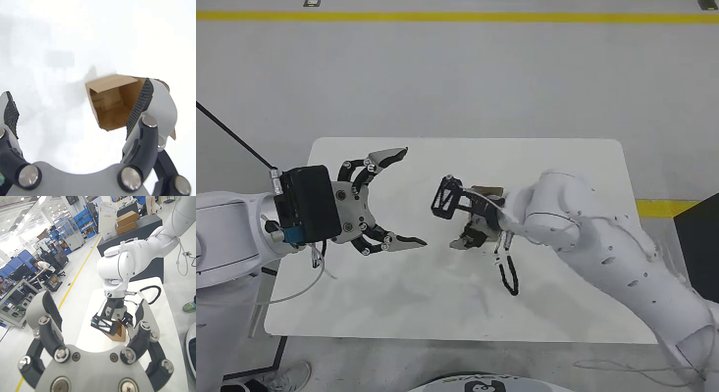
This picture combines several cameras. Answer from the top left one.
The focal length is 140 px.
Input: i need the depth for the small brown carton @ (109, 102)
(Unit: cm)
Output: It's roughly 33.6 centimeters from the lens.
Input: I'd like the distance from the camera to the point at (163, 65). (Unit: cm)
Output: Somewhere near 34.5 centimeters.
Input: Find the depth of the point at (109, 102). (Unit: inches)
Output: Maybe 13.2 inches.
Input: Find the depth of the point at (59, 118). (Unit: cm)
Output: It's about 33.1 centimeters away.
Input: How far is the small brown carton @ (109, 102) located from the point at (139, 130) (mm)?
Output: 257 millimeters or so.
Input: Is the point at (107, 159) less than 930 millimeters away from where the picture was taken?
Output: yes
